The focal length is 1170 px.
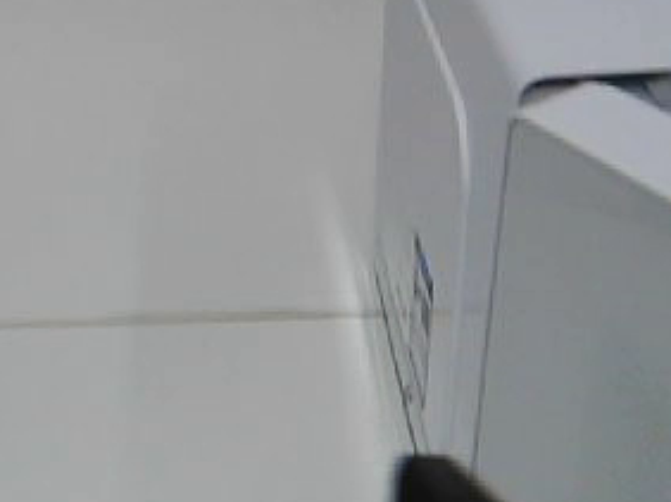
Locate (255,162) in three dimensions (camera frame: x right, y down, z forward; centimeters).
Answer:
(-5.0, -5.6, 74.3)

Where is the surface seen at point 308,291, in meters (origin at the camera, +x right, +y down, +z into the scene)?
(-0.015, 0.022, 0.637)

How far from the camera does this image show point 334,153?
29.38 inches

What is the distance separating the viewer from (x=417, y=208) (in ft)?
1.55

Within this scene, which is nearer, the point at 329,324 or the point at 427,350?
the point at 427,350

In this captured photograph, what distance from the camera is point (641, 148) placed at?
0.993 feet

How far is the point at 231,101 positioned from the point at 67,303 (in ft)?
0.74

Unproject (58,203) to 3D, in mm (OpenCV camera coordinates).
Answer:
(-171, -29, 712)

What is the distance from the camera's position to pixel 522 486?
373mm

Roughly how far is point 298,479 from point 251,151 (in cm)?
28.2

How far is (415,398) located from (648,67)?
21.0cm

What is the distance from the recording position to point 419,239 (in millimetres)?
472

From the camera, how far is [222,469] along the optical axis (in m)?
0.53

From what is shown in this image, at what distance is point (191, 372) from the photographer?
0.59m

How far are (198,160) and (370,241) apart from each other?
0.461 ft

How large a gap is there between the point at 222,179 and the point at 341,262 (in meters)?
0.11

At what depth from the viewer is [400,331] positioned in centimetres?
53.8

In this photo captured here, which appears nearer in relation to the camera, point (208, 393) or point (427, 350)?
point (427, 350)

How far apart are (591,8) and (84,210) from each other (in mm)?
412

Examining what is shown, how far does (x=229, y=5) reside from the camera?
3.016 feet

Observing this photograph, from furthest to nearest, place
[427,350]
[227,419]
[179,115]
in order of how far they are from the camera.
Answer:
[179,115] → [227,419] → [427,350]

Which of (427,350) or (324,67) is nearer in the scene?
(427,350)

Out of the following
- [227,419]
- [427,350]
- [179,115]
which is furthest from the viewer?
[179,115]
